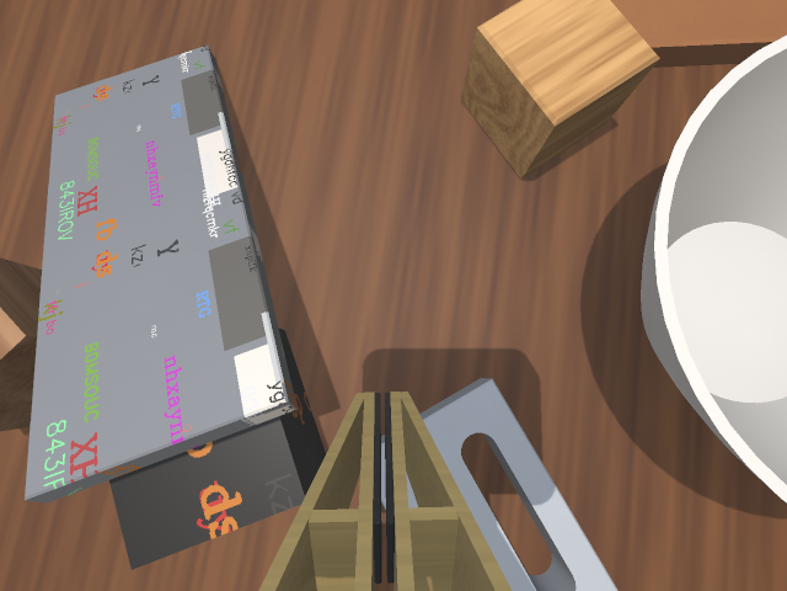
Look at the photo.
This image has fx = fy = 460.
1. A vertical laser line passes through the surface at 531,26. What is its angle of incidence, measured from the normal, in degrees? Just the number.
0
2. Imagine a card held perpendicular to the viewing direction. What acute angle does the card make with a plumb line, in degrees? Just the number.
80
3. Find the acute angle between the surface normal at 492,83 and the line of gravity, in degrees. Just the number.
90
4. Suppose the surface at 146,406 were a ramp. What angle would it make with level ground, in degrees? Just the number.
21
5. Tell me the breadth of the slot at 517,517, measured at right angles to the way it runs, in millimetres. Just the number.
11
